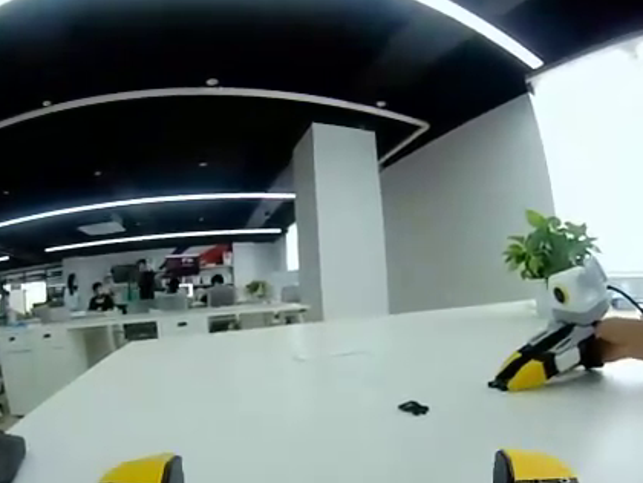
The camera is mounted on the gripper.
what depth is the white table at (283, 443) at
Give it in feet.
0.8

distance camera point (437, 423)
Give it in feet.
0.8

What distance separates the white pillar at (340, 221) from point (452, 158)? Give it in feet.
4.4

